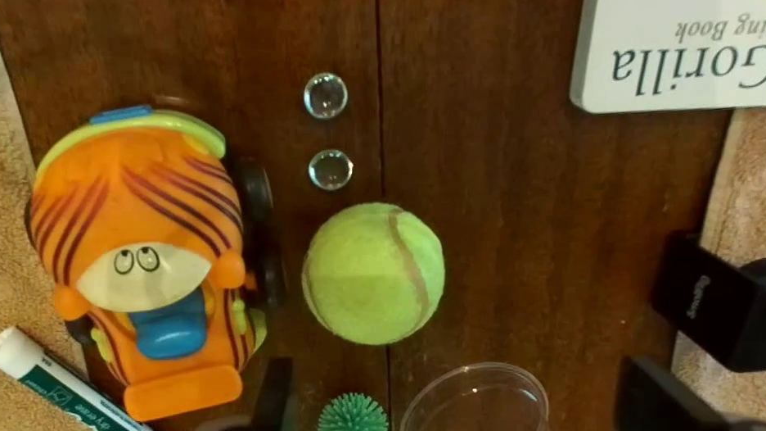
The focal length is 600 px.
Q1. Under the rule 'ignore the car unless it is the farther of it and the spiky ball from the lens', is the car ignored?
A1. yes

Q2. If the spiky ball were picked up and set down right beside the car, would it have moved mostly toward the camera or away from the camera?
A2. toward the camera

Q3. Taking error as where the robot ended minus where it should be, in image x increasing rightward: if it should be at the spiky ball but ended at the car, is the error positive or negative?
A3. negative

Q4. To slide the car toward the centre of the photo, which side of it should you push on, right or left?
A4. left

